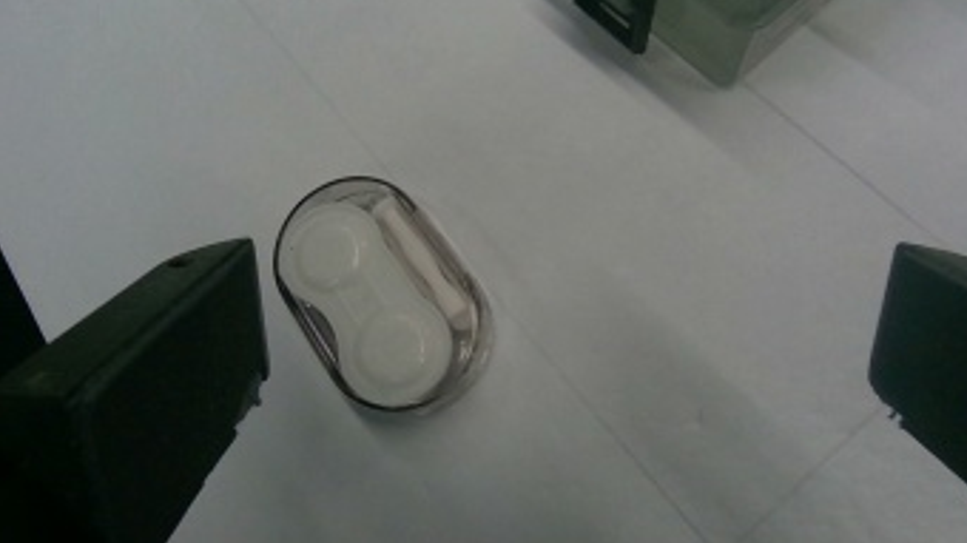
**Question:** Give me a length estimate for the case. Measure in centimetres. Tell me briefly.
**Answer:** It comes to about 6.4 cm.

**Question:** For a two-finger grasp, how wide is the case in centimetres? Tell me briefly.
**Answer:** Roughly 4.0 cm.

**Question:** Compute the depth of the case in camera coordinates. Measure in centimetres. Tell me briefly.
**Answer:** Its depth is about 15.2 cm.

